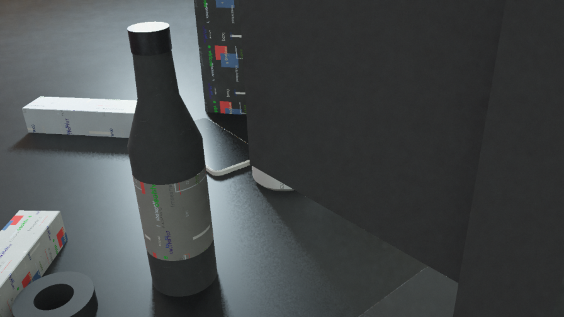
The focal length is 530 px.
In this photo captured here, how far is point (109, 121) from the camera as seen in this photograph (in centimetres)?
75.0

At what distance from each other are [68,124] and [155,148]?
42.5 cm

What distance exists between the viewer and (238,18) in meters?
0.748

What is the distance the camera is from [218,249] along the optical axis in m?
0.523

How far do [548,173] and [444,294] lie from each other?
216 millimetres

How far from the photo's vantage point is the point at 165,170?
1.331ft

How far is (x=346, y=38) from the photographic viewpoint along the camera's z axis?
0.365m

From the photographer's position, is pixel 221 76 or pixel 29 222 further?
pixel 221 76

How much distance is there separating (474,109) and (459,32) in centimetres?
4.5

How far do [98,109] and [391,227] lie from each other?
1.681ft

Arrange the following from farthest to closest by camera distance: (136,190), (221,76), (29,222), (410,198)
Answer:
1. (221,76)
2. (29,222)
3. (136,190)
4. (410,198)

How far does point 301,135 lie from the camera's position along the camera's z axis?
44.0 centimetres

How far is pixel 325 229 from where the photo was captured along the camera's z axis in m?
0.547

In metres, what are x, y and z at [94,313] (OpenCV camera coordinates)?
(-0.159, 0.131, 0.446)

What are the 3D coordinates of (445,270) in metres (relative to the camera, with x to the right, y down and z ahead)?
(0.113, 0.078, 0.366)

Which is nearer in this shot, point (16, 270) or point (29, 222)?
point (16, 270)

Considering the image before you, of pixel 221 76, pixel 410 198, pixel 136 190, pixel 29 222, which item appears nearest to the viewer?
pixel 410 198

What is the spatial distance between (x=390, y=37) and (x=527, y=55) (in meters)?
0.105

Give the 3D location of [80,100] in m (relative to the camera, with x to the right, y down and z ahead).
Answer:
(-0.300, -0.086, 0.784)

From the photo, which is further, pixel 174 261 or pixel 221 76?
pixel 221 76

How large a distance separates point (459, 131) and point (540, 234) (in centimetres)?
7.8

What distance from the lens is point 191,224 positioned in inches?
17.16

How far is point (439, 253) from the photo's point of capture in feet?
1.199
